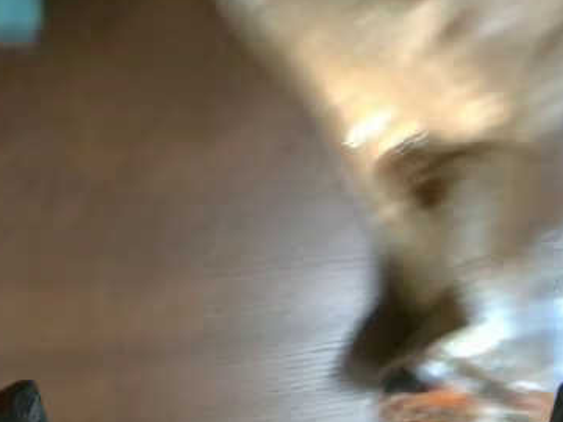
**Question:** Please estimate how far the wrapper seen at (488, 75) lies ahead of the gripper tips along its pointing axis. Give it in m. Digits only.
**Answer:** 0.103

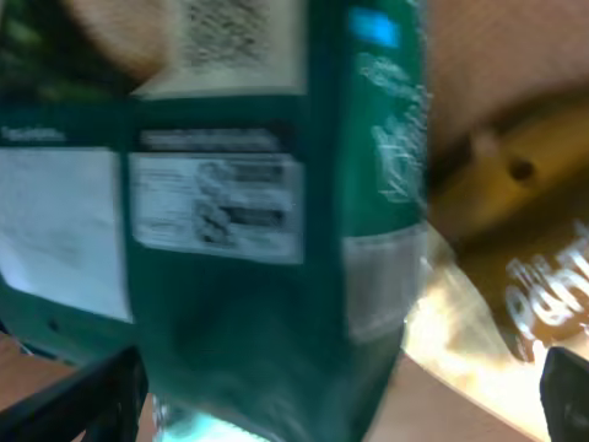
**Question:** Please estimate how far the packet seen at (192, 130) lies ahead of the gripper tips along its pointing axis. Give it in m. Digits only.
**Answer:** 0.013

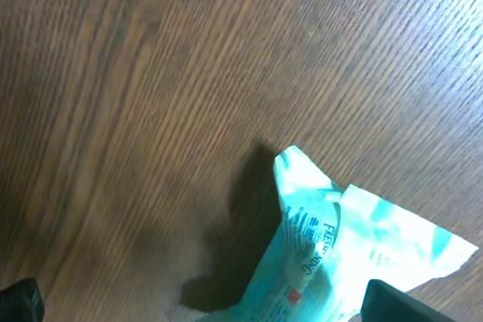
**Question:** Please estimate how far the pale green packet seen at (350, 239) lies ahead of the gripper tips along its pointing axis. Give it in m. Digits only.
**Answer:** 0.029

